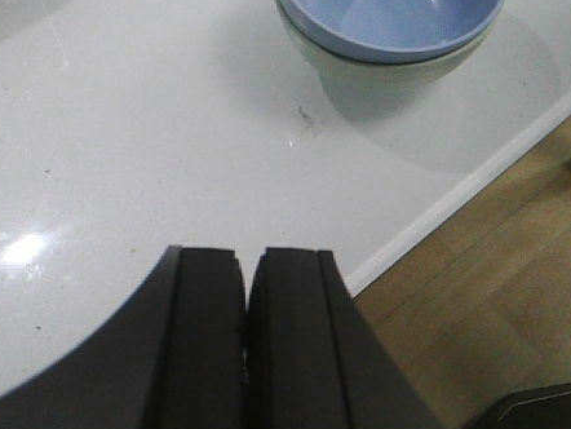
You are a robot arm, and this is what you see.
Question: Let me check the distance from the spot at (x=406, y=282) to the spot at (x=16, y=63). Measure in centimeters. Return JSON.
Answer: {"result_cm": 79.0}

Question: What's the range from the camera to the spot at (x=273, y=58) (centimeters)? Return JSON.
Answer: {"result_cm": 41.0}

Question: Work out how far the spot at (x=171, y=405) is from the camera's viewpoint. Measure in centimeters. Return JSON.
Answer: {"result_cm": 7.8}

Question: Give the depth of the spot at (x=180, y=295) relative to the camera. Measure in centimeters. Return JSON.
Answer: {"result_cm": 9.9}

Question: Report the point-to-point distance between the spot at (x=180, y=295) and the spot at (x=273, y=58). Measure in centimeters. Return JSON.
Answer: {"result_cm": 33.1}

Question: Is the spot at (x=406, y=282) further back in the scene than the spot at (x=16, y=63)? Return JSON.
Answer: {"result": true}

Question: How far away does the spot at (x=469, y=129) sit from the point where this was shot (centimeters)? Return JSON.
Answer: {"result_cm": 38.2}

Question: Tell me the distance from the viewpoint to the spot at (x=207, y=38). Measure in centimeters. Return JSON.
Answer: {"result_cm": 42.0}

